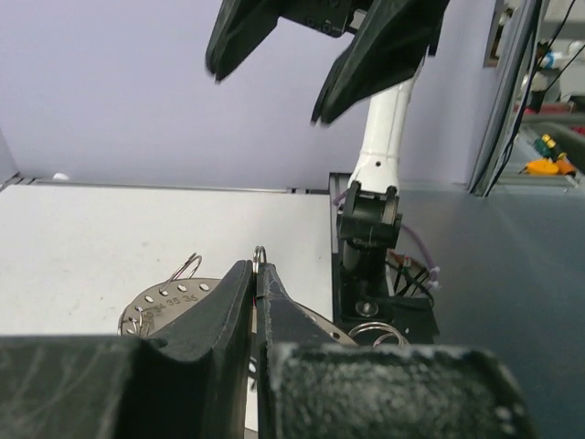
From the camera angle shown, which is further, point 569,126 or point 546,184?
point 569,126

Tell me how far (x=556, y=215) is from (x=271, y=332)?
0.842m

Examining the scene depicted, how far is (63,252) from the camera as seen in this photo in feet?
2.134

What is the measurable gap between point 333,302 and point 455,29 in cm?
51.1

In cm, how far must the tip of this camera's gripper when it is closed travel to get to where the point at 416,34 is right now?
13.8

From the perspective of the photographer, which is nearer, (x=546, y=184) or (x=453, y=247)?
(x=453, y=247)

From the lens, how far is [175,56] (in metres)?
0.748

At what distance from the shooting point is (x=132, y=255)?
0.647 meters

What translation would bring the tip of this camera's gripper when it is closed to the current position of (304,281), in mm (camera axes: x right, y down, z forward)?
(32, 75, 456)

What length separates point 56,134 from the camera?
33.66 inches

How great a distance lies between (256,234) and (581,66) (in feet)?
3.775

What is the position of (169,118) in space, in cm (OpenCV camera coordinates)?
(-25.9, -21.1, 81.7)

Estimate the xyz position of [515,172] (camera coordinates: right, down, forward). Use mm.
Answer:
(495, -104, 909)

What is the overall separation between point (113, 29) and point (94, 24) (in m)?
0.037

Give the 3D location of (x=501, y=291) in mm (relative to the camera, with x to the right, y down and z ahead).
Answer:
(306, 106, 595)

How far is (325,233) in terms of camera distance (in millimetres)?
706

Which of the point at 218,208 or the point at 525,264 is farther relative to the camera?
the point at 218,208

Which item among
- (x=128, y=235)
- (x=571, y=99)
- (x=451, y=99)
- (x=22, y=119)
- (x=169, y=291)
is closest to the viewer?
(x=169, y=291)

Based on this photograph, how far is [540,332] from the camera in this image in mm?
532

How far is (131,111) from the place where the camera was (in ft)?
2.673

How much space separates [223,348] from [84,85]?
88.3cm

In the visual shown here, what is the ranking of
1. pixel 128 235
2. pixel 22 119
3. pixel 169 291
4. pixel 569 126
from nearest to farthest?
pixel 169 291 → pixel 128 235 → pixel 22 119 → pixel 569 126

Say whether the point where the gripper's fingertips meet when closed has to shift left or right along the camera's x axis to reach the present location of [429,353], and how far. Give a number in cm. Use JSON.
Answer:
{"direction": "right", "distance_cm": 2.5}

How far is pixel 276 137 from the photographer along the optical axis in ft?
2.712

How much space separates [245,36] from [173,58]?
64.1 centimetres

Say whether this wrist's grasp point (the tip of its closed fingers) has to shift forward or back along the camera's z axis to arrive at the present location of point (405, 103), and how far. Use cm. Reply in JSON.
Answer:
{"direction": "forward", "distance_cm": 34.2}

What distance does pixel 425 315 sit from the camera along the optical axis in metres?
0.548
